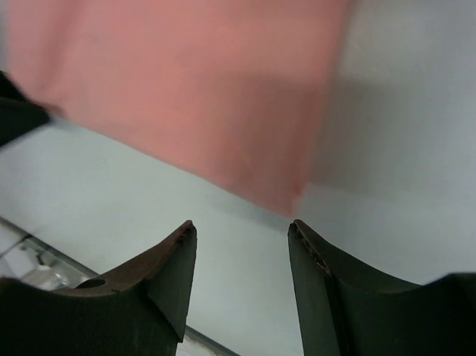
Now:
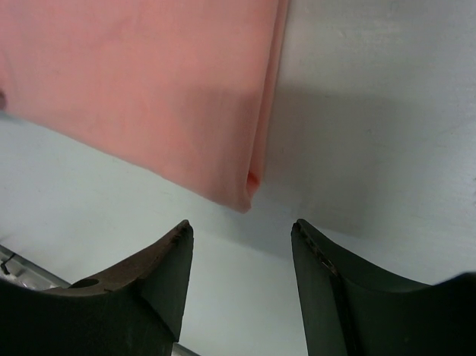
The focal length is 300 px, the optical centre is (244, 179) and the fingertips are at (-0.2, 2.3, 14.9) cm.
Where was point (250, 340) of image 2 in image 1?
[272, 331]
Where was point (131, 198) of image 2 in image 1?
[172, 198]
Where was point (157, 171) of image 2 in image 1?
[205, 177]
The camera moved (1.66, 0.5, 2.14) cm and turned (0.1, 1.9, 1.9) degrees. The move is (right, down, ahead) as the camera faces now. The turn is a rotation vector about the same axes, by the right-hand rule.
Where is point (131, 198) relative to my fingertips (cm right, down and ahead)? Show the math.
Same point in image 1: (172, 198)
Lens distortion: small
With the camera's turn undone = (172, 198) rotated by (-0.1, -1.9, -1.9) degrees = (162, 201)
Disparity in x = 162 - 131 = 31 px
Pixels from centre = 162 - 244 = -82 px
Depth = (focal length * move right - pixels from centre * move ahead) / disparity = (300 * 1.66 - (-82) * 2.14) / 31 = (498 - (-175.48)) / 31 = 673.48 / 31 = 21.7 cm
Right of the camera = (x - centre x) * depth / focal length = (131 - 244) * 21.7 / 300 = -8.2 cm
Down from the camera = (y - centre y) * depth / focal length = (198 - 179) * 21.7 / 300 = 1.4 cm
Offset = (right, down, depth) - fingertips = (-8.2, 1.4, 21.7) - (-0.2, 2.3, 14.9) = (-8.0, -0.9, 6.8) cm
Is that point where the fingertips would close? no
